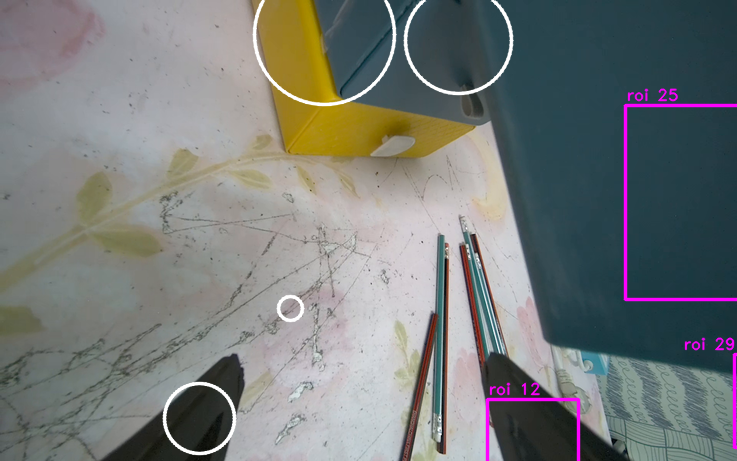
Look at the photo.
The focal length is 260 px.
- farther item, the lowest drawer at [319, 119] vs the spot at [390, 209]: spot at [390, 209]
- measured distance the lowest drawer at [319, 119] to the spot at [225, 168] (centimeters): 7.3
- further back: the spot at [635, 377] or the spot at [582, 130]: spot at [635, 377]
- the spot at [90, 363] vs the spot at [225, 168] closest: spot at [90, 363]
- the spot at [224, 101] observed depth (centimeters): 19.2
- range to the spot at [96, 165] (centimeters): 14.0
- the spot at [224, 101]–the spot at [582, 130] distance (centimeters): 21.2
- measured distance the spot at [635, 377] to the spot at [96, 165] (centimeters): 87.2
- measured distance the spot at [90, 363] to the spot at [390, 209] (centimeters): 23.1
